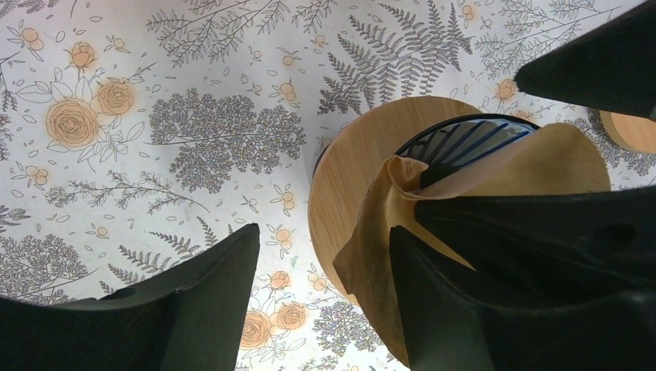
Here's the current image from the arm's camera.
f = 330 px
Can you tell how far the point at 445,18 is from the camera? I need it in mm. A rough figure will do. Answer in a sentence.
Seen from the camera, the point at 445,18 lies at a depth of 302 mm.
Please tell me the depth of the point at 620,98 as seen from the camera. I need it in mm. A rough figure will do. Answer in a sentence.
The point at 620,98 lies at roughly 138 mm from the camera.
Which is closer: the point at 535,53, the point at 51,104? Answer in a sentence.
Between the point at 51,104 and the point at 535,53, the nearer to the camera turns out to be the point at 51,104.
